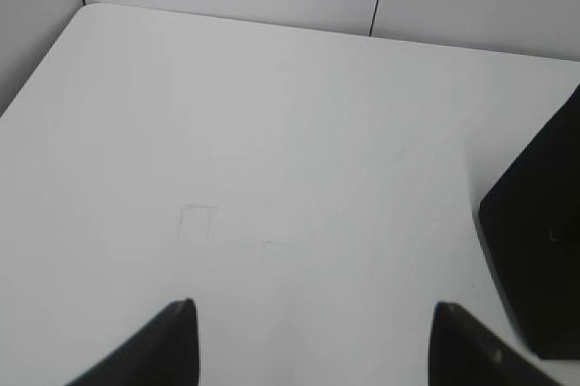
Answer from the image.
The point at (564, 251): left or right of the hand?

For the point at (564, 251), it's right.

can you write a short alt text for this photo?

a gripper's view over a white tabletop, with its two fingertips poking in.

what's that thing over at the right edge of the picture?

a black angular object, can't tell exactly what

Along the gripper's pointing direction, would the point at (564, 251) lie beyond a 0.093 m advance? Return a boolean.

true

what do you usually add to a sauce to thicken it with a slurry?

cornstarch mixed with cold water

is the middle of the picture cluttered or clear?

clear, just some faint marks

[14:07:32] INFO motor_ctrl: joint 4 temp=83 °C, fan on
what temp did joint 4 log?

83 °C

